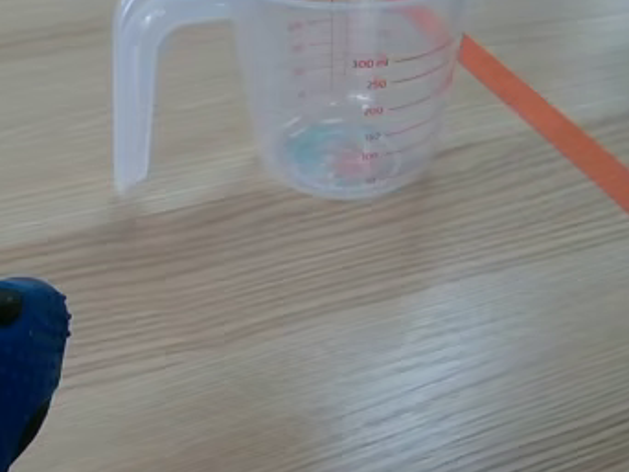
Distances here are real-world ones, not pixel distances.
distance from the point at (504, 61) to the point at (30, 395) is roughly 13.7 inches
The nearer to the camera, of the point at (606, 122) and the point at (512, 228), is the point at (512, 228).
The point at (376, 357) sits 9.3 inches from the camera.
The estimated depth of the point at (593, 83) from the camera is 14.9 inches.
